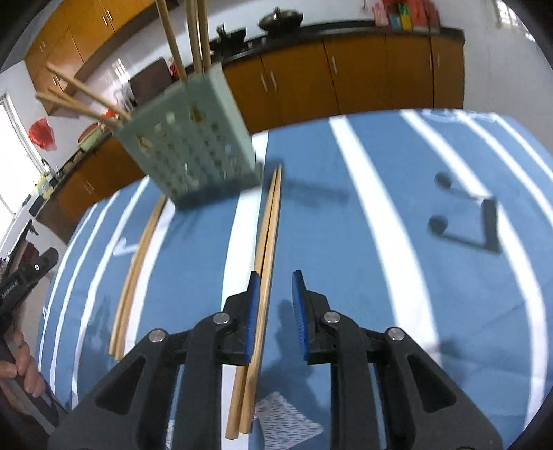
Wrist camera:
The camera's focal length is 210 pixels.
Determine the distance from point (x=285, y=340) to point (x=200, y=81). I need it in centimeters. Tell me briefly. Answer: That's roughly 21.6 cm.
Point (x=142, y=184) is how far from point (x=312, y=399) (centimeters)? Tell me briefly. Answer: I get 46.4 cm.
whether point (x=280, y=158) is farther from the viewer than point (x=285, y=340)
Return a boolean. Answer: True
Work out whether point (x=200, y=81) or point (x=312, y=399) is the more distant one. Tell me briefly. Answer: Point (x=200, y=81) is further away.
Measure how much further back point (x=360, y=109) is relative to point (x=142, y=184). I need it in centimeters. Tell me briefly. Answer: by 79.8 cm
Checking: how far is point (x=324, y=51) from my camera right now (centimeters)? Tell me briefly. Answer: About 89.6 cm from the camera.
